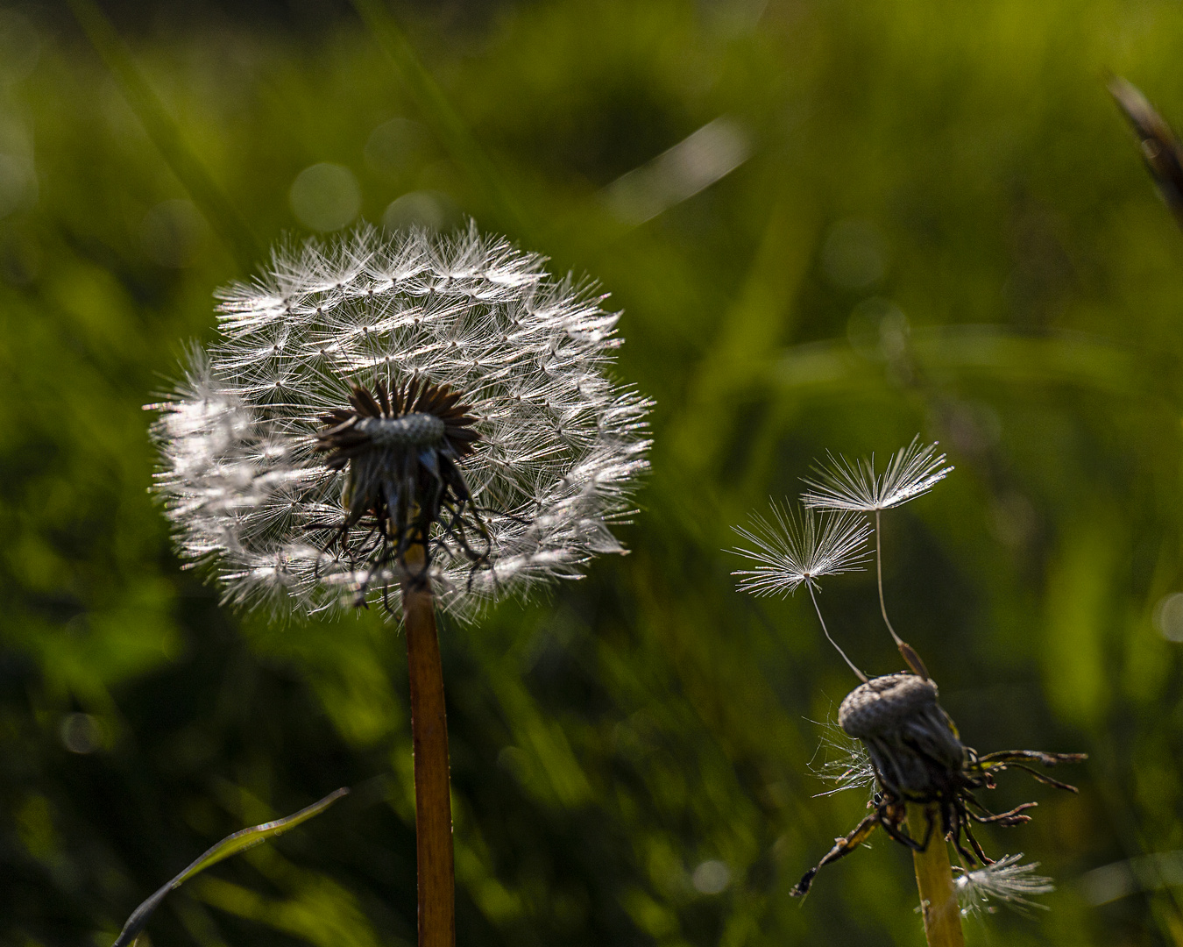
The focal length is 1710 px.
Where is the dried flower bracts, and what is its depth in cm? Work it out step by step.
Position in the image: (925, 771)
Edges: (838, 719), (1024, 821)
Size in pixels = sqrt((1024 - 838)**2 + (821 - 719)**2) = 212 px
Actual size ~ 1.6 cm
Depth = focal length * actual size / size in pixels = 1710 * 1.6 / 212 = 12.9 cm
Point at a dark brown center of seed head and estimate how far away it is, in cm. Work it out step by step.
Position in the image: (396, 423)
Edges: (317, 432), (476, 418)
Size in pixels = sqrt((476 - 317)**2 + (432 - 418)**2) = 160 px
Actual size ~ 1.4 cm
Depth = focal length * actual size / size in pixels = 1710 * 1.4 / 160 = 15.0 cm
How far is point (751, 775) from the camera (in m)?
0.205
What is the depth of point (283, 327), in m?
0.172
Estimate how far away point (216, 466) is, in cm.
16.0
